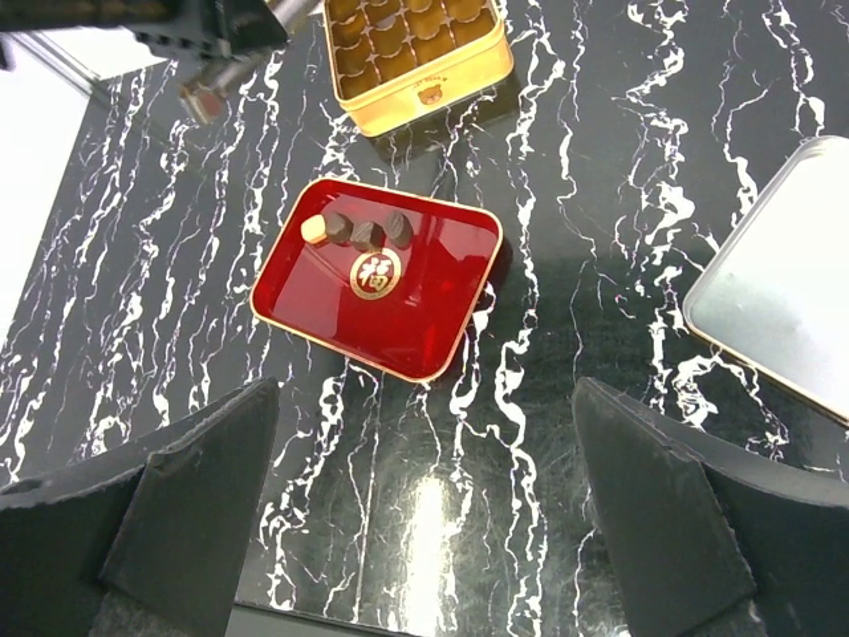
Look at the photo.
From the TCP, which is closer: the glossy red tray at (399,321) or the gold tin at (443,60)?
=> the glossy red tray
Ignoring left-right and up-down, how far ahead of the fingers along the gripper's axis is the gold emblem at (376,272)?
=> ~0.289 metres
How big is the sideways gap from the hand to the gold emblem at (376,272), and which way?
=> 0.050 metres left
